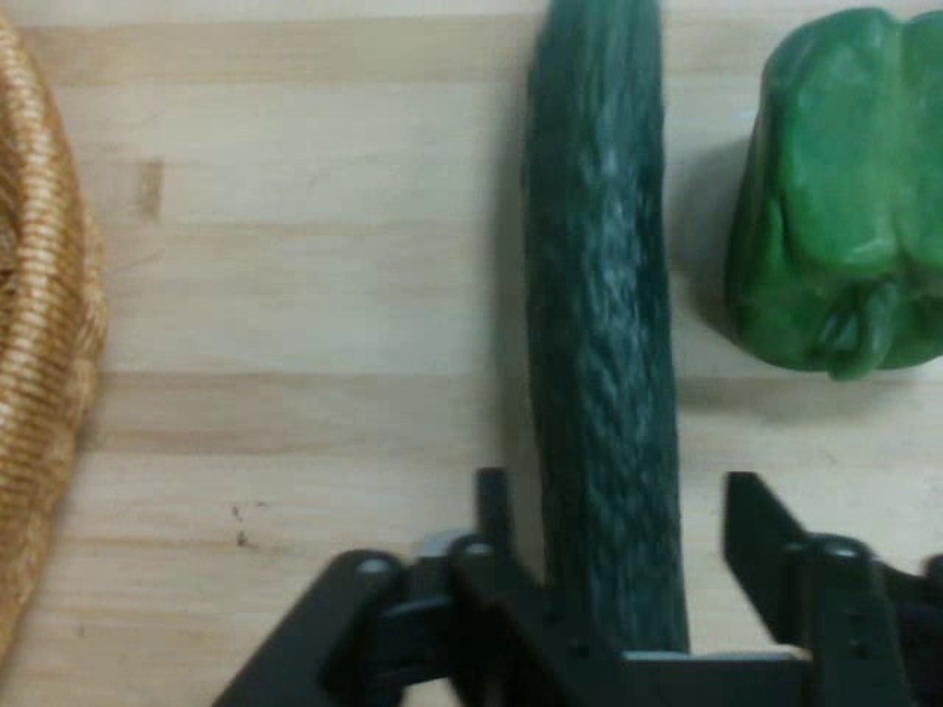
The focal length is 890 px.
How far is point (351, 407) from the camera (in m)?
0.258
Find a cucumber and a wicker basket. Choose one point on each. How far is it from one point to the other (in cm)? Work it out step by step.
Cucumber: at (598, 293), depth ≈ 20.1 cm
Wicker basket: at (37, 368), depth ≈ 19.7 cm
Gap across the image ≈ 12.5 cm
Depth gap = 20.1 - 19.7 = 0.4 cm
Straight-line distance = √(gap across the image² + depth gap²) = √(12.5² + 0.4²) = 12.5 cm
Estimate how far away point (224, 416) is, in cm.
26.0
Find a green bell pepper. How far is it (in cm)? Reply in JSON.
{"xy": [846, 205], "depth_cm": 19.2}
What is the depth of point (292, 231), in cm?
27.3
